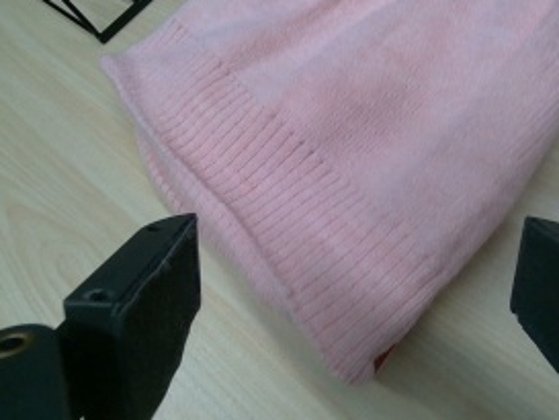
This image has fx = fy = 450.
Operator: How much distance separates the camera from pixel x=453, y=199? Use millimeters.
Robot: 130 millimeters
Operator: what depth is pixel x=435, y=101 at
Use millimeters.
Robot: 156 millimeters
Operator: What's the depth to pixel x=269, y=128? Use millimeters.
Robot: 173 millimeters
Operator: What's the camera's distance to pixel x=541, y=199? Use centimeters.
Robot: 15.0 centimeters
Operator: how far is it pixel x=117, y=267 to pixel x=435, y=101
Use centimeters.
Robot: 12.4 centimeters
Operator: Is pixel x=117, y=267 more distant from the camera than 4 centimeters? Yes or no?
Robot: Yes
